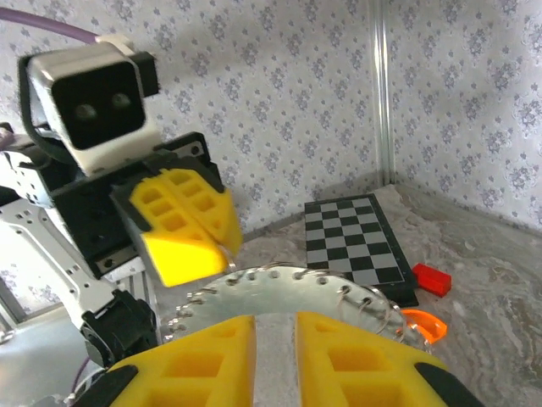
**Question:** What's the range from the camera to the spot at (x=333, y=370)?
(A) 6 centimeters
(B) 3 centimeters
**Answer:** (A) 6 centimeters

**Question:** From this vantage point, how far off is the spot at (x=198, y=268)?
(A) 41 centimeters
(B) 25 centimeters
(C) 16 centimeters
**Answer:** (C) 16 centimeters

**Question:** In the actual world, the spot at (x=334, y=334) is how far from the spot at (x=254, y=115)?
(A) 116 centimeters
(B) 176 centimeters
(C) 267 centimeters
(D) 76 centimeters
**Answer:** (D) 76 centimeters

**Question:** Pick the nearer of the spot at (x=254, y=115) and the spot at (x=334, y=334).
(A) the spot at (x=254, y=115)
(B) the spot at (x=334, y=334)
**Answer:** (B) the spot at (x=334, y=334)

